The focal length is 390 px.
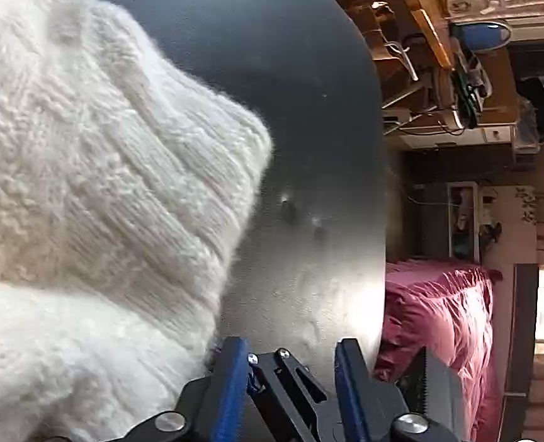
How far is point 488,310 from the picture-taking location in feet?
6.928

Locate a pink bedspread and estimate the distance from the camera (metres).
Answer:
[436, 326], 0.836 metres

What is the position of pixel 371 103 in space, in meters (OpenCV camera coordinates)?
(0.147, -0.178, 0.553)

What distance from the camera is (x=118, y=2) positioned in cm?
21.2

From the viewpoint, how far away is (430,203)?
2.445 m

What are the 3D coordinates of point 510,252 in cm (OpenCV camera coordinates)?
(160.2, 19.1, 226.5)

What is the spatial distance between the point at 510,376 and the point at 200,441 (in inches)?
113.60

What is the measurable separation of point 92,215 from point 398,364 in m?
0.832

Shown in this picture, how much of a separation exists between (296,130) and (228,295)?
18.1cm

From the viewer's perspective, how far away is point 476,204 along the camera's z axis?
7.553 ft

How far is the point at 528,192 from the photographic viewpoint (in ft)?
7.320

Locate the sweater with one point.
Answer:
(9, 155)

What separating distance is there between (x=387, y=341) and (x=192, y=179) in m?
0.785

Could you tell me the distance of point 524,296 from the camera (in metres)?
2.197

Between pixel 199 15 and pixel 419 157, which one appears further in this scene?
pixel 419 157

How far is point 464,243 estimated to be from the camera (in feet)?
7.657

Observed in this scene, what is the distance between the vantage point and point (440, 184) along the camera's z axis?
94.70 inches

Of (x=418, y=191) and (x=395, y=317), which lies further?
(x=418, y=191)

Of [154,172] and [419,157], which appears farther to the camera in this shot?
[419,157]
